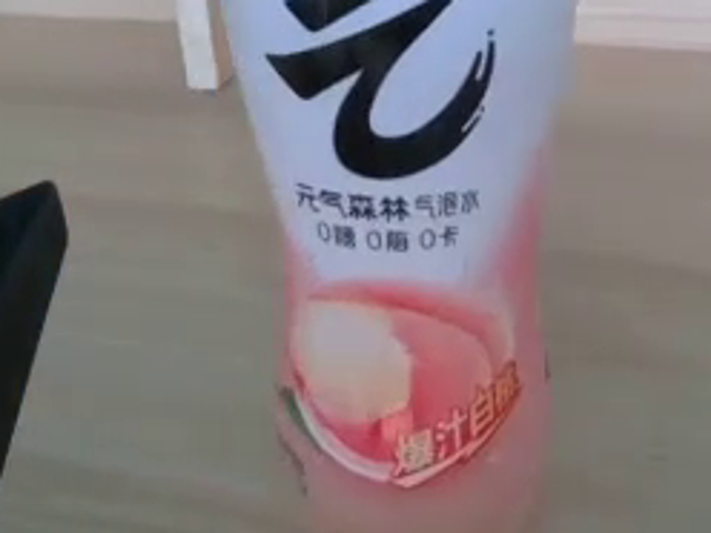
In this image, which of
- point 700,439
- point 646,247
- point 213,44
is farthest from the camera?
point 213,44

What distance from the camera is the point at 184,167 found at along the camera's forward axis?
41.2 cm

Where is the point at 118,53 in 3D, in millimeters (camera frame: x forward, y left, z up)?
(537, 135, 122)

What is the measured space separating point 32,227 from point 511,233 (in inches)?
3.47

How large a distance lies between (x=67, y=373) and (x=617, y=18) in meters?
0.339

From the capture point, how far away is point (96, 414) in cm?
28.4

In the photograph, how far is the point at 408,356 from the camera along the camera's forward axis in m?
0.175

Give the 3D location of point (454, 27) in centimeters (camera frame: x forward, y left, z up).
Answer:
(13.4, -1.4, 3.4)

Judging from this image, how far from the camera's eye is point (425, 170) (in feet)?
0.488

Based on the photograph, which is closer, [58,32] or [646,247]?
[646,247]

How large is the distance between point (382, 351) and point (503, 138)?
4.8cm

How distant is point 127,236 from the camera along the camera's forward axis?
1.203ft

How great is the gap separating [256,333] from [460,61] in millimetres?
189

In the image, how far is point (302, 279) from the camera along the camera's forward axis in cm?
17.6

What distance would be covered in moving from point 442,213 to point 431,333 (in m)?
0.027

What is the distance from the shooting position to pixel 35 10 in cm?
60.5

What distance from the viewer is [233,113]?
0.456 metres

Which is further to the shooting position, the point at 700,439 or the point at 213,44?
the point at 213,44

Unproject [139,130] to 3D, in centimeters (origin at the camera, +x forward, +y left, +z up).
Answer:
(44.6, 10.2, 6.4)

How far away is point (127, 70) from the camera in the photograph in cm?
51.0

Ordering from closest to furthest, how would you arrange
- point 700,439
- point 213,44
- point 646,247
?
point 700,439 → point 646,247 → point 213,44

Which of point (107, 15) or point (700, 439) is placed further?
point (107, 15)

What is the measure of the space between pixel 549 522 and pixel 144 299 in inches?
6.39
